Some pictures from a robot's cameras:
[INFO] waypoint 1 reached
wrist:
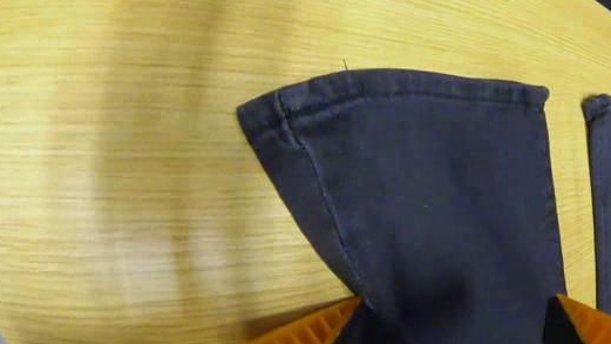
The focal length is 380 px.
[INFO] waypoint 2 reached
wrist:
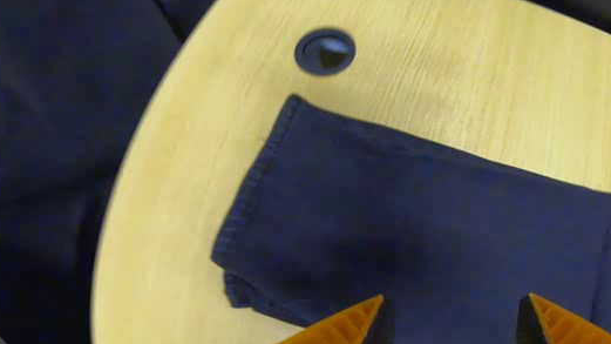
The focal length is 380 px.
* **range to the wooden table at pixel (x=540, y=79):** 28.5 centimeters
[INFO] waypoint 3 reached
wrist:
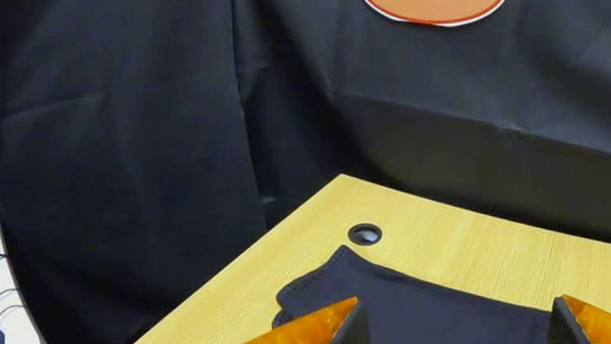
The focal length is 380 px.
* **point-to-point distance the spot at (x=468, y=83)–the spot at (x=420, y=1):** 17.1 centimeters
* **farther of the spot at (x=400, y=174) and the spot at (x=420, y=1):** the spot at (x=400, y=174)
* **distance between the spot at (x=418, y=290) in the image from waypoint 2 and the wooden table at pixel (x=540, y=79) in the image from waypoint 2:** 24.2 centimeters
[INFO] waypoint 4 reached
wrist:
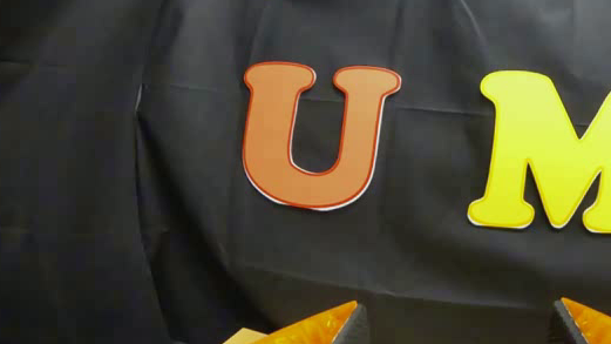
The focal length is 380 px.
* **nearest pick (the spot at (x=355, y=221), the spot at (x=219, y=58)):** the spot at (x=355, y=221)
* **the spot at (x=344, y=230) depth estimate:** 66.8 centimeters
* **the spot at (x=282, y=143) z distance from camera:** 71.9 centimeters
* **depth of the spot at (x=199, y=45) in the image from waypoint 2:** 34.7 centimeters
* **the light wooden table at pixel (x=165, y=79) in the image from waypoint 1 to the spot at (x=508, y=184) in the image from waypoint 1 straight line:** 18.1 centimeters
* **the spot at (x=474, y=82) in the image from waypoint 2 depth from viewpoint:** 29.3 centimeters
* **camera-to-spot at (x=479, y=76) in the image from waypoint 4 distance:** 55.8 centimeters
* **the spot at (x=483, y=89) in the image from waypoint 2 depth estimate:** 29.0 centimeters
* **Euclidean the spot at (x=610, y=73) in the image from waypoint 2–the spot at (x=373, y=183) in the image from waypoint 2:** 28.2 centimeters
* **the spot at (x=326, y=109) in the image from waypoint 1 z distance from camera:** 14.9 centimeters
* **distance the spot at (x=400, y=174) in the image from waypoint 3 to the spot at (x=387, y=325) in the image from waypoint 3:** 35.7 centimeters
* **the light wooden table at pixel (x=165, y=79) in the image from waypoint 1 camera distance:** 13.1 centimeters
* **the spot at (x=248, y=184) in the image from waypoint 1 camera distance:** 14.0 centimeters
